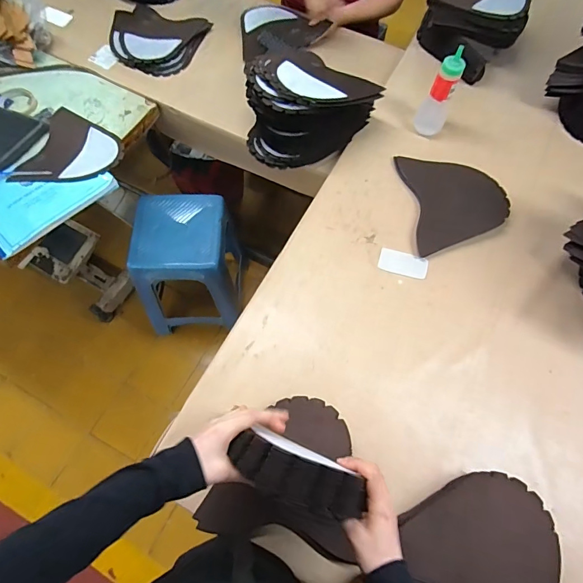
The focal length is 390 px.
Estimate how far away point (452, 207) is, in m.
0.87
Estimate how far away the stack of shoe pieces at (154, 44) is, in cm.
110.9
